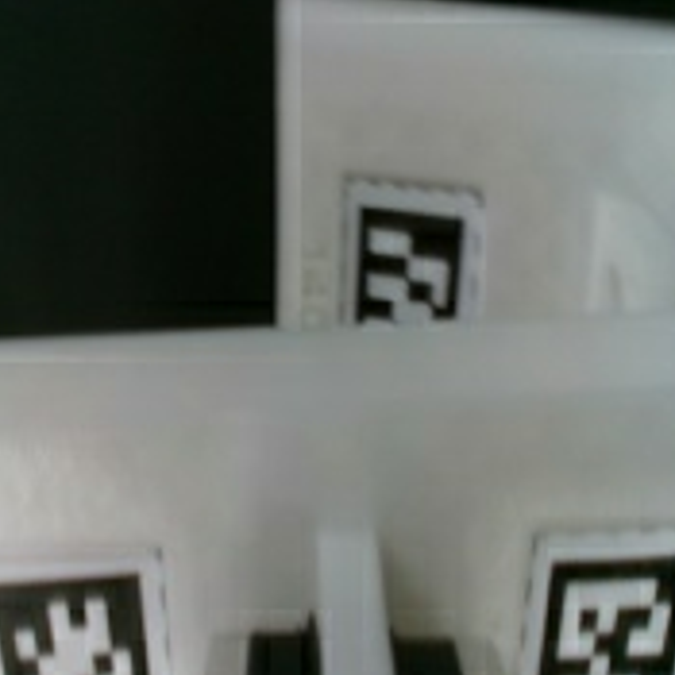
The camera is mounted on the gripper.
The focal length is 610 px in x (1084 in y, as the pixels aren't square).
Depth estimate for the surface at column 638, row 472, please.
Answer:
about 3.0 in
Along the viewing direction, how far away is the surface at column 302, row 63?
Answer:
about 4.3 in
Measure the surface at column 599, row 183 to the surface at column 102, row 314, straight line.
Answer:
about 4.0 in
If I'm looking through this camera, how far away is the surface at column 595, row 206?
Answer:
about 4.6 in
